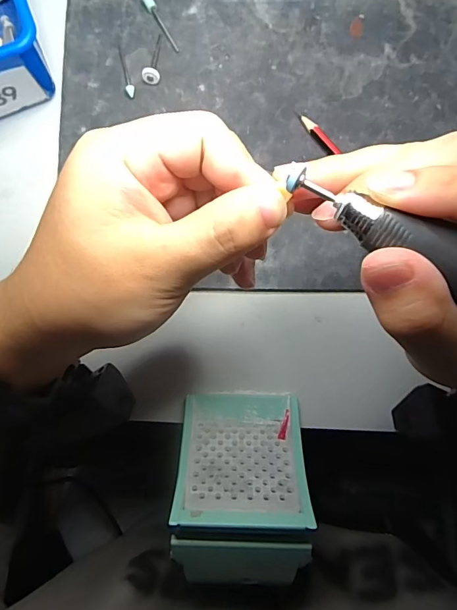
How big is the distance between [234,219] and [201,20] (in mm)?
247

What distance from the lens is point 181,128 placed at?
15.0 centimetres

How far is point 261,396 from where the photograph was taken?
278mm

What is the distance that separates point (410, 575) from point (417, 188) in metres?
0.26

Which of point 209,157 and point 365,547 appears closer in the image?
point 209,157

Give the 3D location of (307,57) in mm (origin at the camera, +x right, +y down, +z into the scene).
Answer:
(58, -183, 306)

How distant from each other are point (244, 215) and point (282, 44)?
230 millimetres

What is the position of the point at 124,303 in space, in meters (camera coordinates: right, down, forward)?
(-0.039, -0.001, 0.154)

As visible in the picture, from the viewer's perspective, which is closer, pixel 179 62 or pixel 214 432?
pixel 214 432

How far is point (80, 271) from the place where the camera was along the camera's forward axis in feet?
0.49

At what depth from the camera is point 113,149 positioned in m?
0.15

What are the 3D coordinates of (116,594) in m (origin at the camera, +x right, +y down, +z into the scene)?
(-0.074, 0.191, 0.272)

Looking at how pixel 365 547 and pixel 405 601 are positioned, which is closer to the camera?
pixel 405 601

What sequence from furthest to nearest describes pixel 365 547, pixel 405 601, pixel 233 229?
pixel 365 547, pixel 405 601, pixel 233 229

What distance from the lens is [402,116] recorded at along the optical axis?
301 mm

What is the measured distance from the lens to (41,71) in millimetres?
281

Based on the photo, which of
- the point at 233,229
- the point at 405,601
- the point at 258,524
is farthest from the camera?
the point at 405,601

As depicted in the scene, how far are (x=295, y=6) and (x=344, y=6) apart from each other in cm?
3.7

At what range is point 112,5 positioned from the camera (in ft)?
1.02

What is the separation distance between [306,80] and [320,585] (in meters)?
0.35

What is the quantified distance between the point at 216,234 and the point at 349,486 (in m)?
0.34

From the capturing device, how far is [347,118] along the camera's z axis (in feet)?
0.99

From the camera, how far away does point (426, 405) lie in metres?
0.24
